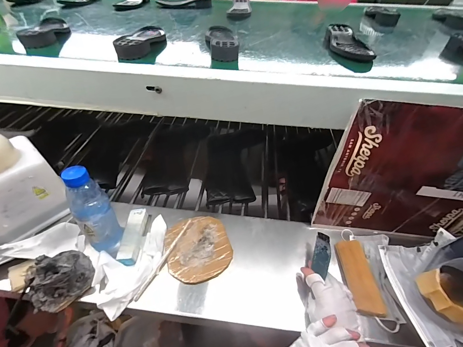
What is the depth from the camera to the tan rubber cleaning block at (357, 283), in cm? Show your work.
Edges: (343, 240), (374, 316)
True size across the view ~ 17.1 cm
Size in the image = sqrt((374 - 343)**2 + (316 - 240)**2) = 82 px
Focal length ~ 230 px
Depth = focal length * true size / size in the image = 230 * 17.1 / 82 = 48.0 cm
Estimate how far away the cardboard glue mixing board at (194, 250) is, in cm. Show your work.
Edges: (165, 250), (233, 250)
True size across the view ~ 15.4 cm
Size in the image = 233 - 165 = 68 px
Depth = focal length * true size / size in the image = 230 * 15.4 / 68 = 52.1 cm
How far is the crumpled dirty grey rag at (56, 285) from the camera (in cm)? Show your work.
Edges: (25, 278), (93, 278)
True size across the view ~ 12.7 cm
Size in the image = 93 - 25 = 68 px
Depth = focal length * true size / size in the image = 230 * 12.7 / 68 = 43.0 cm
